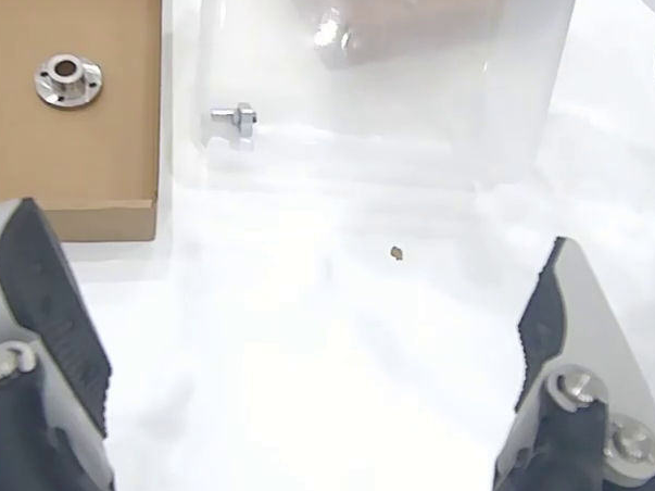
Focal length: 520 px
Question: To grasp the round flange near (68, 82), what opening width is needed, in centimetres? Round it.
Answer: 6

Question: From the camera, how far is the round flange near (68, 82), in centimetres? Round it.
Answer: 45

